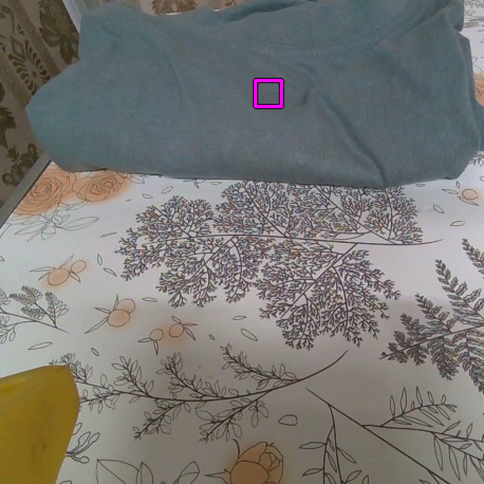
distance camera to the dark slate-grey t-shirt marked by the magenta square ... 22.3 cm
